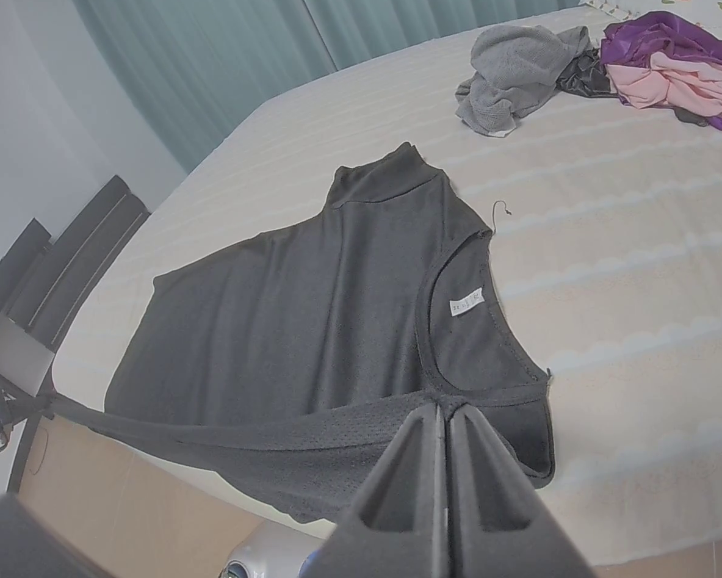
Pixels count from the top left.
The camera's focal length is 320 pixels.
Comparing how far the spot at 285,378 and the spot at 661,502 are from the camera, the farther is the spot at 285,378.
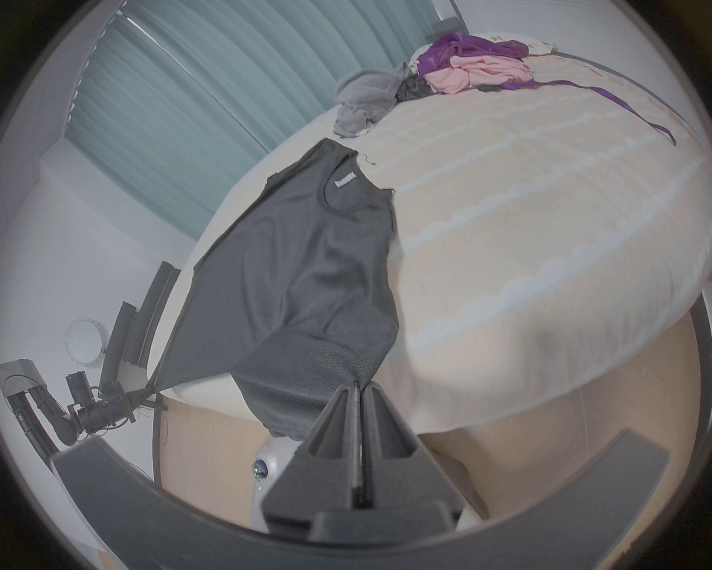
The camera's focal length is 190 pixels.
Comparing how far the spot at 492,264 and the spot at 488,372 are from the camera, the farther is the spot at 492,264.
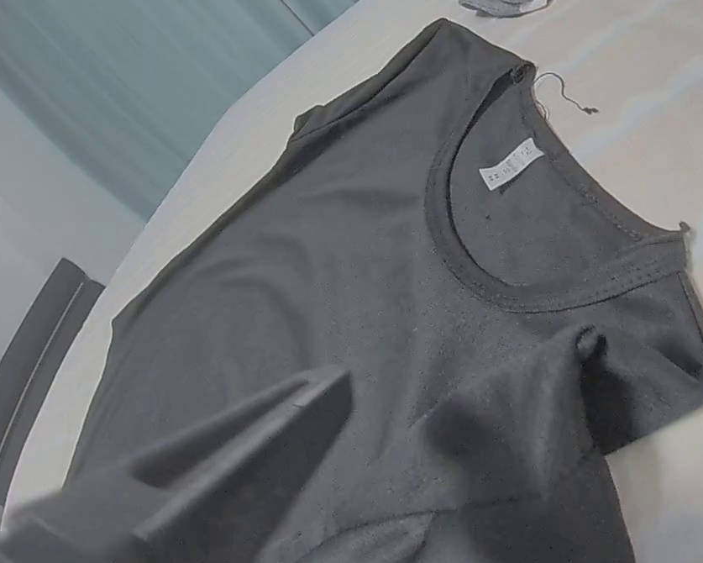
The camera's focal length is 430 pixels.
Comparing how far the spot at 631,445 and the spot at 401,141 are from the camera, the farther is the spot at 401,141.
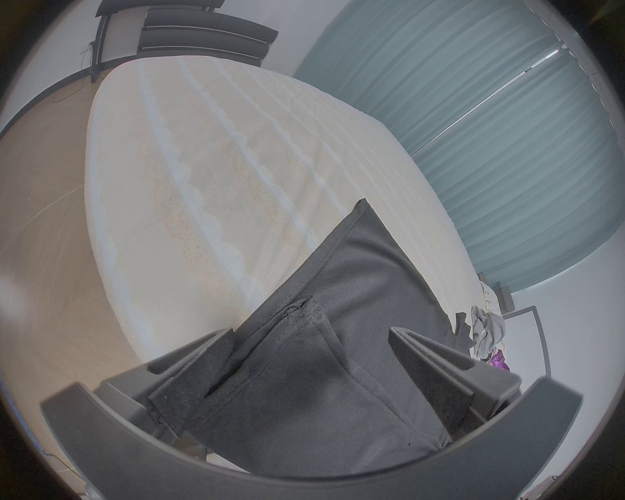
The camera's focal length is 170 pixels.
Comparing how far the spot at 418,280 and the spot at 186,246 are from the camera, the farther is the spot at 418,280.
